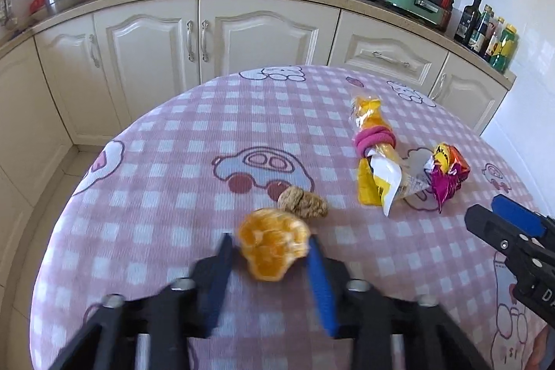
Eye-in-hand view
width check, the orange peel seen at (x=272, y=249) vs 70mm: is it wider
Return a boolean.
False
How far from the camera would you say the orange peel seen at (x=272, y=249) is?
12.0cm
